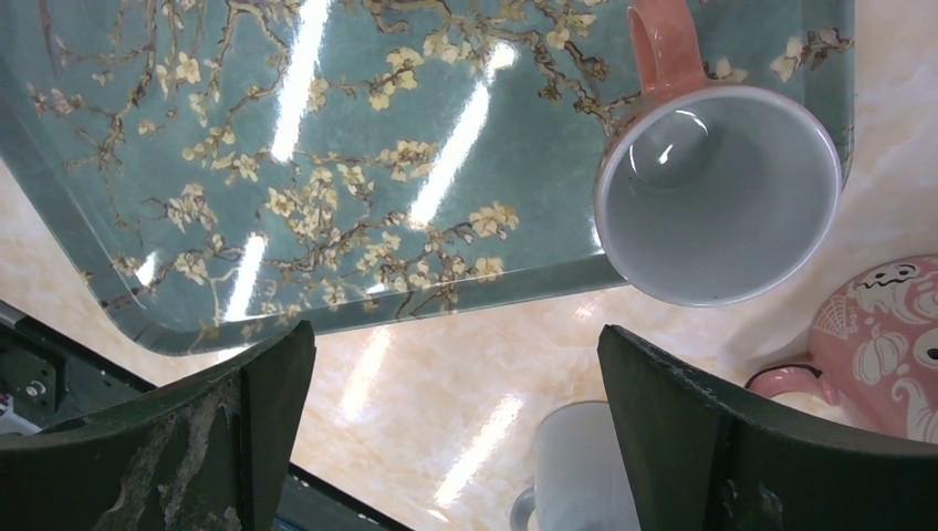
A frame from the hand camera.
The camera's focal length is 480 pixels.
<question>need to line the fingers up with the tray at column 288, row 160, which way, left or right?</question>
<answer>left</answer>
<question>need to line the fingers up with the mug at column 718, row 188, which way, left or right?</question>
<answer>right</answer>
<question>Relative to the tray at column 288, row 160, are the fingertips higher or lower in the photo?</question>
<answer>lower</answer>
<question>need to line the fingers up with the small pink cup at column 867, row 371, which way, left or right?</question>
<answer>right</answer>
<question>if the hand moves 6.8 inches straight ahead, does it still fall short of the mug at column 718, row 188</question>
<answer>nope</answer>
